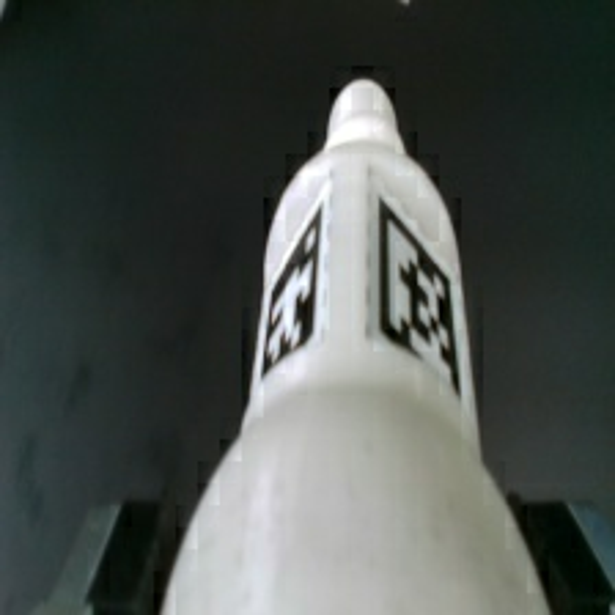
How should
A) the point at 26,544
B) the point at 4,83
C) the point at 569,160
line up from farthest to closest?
the point at 569,160
the point at 4,83
the point at 26,544

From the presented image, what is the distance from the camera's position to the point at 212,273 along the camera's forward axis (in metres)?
0.206

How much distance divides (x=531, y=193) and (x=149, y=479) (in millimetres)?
207

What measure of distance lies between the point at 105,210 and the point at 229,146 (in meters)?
0.060

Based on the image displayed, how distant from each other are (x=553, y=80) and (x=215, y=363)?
0.675 feet

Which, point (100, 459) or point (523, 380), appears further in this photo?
point (523, 380)

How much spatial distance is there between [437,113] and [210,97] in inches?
4.73

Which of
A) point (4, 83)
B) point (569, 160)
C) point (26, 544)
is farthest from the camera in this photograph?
point (569, 160)

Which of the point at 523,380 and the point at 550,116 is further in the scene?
the point at 550,116

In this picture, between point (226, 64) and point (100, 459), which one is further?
point (226, 64)

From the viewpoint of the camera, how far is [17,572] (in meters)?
0.177

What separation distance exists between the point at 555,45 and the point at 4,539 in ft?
1.016

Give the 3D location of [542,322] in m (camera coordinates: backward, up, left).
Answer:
(-0.222, -0.006, -0.117)

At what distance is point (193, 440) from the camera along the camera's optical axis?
0.193 m

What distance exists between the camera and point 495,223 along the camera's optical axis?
22.8cm

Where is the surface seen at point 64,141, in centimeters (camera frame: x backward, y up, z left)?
(-20.8, 4.3, 11.8)

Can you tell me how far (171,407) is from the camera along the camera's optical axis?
195 millimetres

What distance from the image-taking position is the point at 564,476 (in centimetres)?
21.1

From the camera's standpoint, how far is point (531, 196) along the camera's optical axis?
0.233 metres

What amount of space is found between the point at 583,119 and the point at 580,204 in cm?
3.0

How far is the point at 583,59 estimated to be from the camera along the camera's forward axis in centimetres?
25.1

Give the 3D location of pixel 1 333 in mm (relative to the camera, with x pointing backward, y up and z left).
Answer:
(-191, -8, 137)

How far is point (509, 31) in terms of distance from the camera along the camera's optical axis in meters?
0.248
